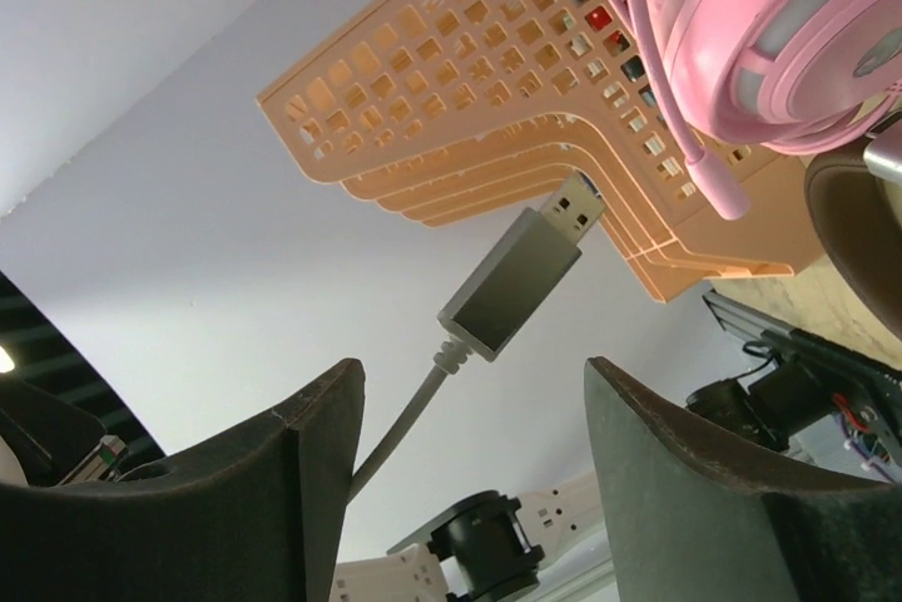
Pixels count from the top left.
Q: The pink headset, left or right of the fingertips, and how much? Tell me briefly.
A: Looks like 80 millimeters to the right.
Q: Distance the end effector must still advance to draw even with the pink headset? Tell me briefly.
A: Still 61 millimeters.
